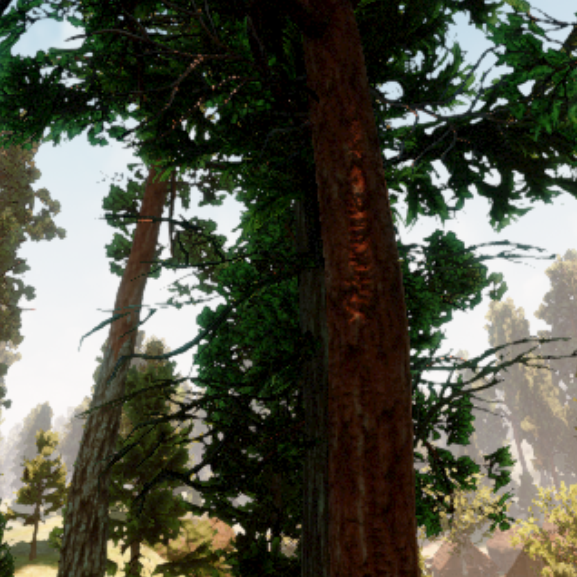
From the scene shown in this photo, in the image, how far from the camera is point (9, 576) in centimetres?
2514

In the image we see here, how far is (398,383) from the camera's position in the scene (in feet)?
10.3

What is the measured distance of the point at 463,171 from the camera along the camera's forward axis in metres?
16.9

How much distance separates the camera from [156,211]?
1162 inches

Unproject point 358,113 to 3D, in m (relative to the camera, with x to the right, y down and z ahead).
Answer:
(0.45, -1.12, 3.53)

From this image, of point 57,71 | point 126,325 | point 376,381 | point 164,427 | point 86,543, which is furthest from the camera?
point 164,427

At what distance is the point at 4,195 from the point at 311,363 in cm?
6058

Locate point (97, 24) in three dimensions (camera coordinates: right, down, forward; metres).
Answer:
(-2.32, -3.25, 6.94)

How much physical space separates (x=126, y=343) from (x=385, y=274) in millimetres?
24591

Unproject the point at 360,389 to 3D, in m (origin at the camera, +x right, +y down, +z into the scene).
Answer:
(0.39, 0.51, 3.11)

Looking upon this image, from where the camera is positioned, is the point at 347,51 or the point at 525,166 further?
the point at 525,166

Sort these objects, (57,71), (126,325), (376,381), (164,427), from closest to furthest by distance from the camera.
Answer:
(376,381)
(57,71)
(126,325)
(164,427)

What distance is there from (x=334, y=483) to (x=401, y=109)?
32.4 feet

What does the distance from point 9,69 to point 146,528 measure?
3151 centimetres

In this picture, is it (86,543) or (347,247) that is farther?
(86,543)

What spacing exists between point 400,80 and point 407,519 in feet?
32.2

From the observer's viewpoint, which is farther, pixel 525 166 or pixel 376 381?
pixel 525 166

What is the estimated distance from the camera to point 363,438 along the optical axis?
10.1 feet

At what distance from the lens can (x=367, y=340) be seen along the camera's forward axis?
3.13 metres

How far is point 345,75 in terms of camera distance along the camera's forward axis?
11.8 feet

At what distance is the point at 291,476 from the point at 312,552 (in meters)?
15.9

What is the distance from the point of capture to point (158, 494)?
106 feet

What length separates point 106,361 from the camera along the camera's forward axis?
26.1 metres
